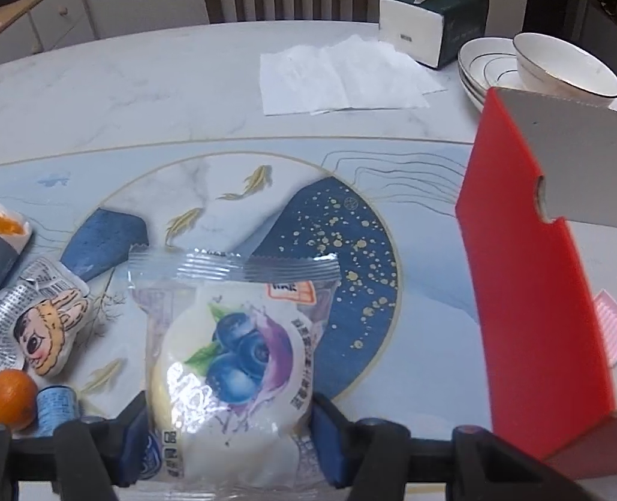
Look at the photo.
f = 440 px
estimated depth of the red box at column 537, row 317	19 cm
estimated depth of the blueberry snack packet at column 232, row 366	12 cm
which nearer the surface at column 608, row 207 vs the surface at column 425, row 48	The surface at column 608, row 207
